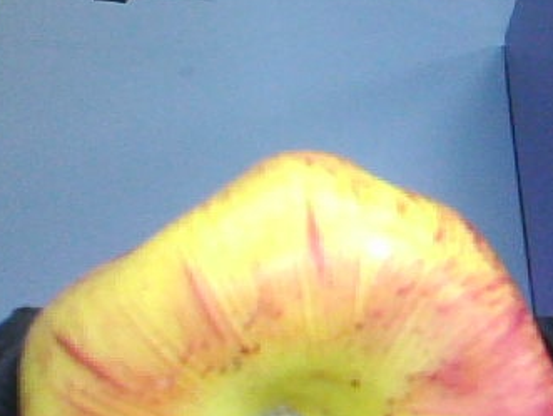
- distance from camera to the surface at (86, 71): 5 ft
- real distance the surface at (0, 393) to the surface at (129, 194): 4 ft
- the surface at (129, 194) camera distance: 4 ft
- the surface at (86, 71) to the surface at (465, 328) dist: 5 ft
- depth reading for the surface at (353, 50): 5 ft
